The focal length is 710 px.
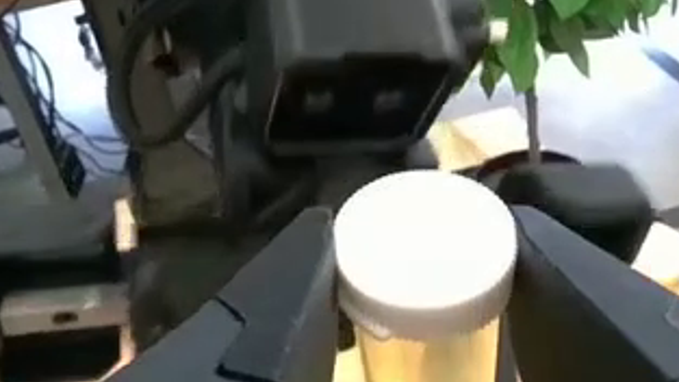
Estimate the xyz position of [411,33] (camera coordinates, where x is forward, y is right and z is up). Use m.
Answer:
(0.164, 0.017, 0.037)

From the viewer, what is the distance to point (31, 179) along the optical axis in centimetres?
225.3

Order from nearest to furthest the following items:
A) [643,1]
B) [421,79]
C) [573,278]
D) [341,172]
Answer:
[573,278]
[421,79]
[341,172]
[643,1]

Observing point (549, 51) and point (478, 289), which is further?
point (549, 51)

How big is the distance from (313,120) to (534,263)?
0.099m

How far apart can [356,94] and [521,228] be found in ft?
0.274

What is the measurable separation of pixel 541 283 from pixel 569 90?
241.9 centimetres

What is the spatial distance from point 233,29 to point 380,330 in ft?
0.533

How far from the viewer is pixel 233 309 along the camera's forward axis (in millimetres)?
75

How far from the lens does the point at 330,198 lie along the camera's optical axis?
7.65 inches

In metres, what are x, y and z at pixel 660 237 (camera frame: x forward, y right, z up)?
(0.408, 0.188, -0.027)

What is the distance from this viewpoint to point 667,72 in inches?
92.58

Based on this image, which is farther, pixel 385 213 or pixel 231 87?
pixel 231 87

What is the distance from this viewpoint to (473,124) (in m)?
0.859

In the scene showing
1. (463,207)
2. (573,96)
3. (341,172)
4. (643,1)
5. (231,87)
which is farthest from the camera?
(573,96)

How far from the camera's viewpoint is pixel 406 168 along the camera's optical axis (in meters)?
0.204

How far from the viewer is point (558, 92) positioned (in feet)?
7.725

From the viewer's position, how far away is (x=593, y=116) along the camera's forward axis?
222.9 cm

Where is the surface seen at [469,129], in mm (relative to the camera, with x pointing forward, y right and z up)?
(857, 160, 77)

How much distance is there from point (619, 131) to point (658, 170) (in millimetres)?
212

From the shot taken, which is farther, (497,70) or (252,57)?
(497,70)

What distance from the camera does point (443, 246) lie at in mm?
97
